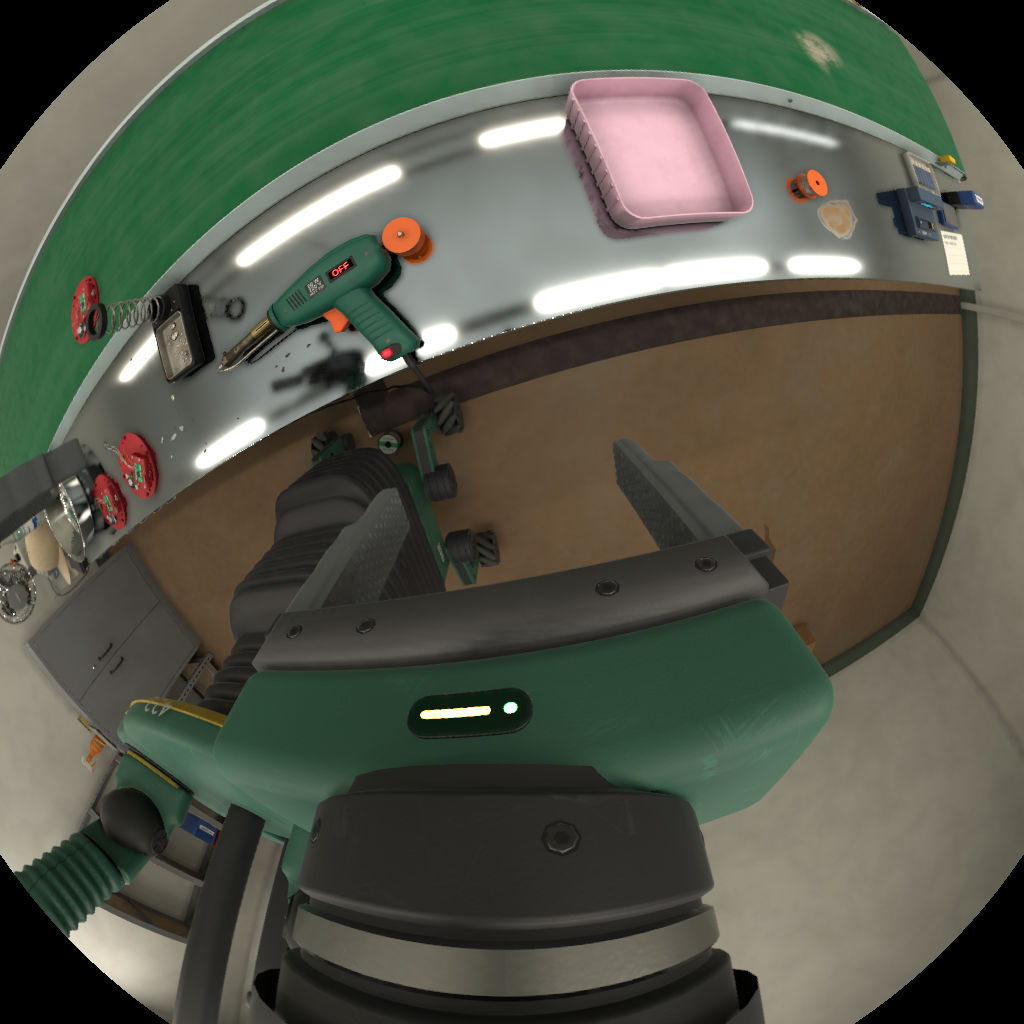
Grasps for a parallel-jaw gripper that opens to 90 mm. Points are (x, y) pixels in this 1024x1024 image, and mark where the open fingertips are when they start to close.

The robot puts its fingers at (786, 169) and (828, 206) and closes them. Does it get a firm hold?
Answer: Yes

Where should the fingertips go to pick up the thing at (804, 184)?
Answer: [[797, 166], [818, 205]]

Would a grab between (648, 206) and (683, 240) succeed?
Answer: Yes

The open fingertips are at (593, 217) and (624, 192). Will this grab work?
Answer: Yes

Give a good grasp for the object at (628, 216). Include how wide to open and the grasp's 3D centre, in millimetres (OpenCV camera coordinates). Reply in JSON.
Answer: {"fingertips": [[588, 208], [625, 192]], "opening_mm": 44, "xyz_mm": [90, -295, 256]}

